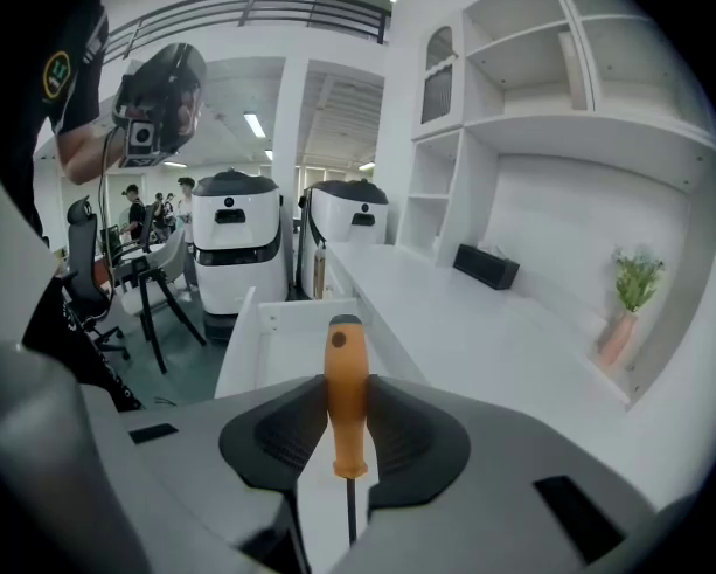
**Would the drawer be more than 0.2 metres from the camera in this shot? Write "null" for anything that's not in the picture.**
Yes

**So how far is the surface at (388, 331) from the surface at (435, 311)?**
It's about 0.123 metres.

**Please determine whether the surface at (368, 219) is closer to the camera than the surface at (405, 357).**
No

